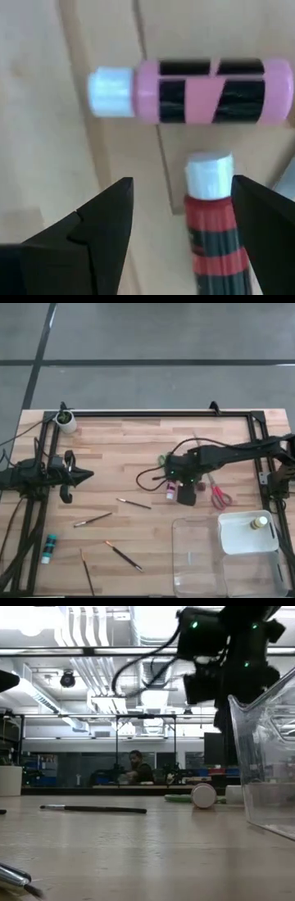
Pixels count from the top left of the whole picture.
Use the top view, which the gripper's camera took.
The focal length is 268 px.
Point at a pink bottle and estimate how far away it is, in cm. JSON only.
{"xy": [216, 90], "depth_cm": 12.7}
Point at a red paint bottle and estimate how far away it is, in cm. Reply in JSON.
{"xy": [211, 221], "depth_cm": 14.3}
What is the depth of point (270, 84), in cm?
12.7
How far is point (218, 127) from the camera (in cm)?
16.3
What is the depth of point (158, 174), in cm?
17.1
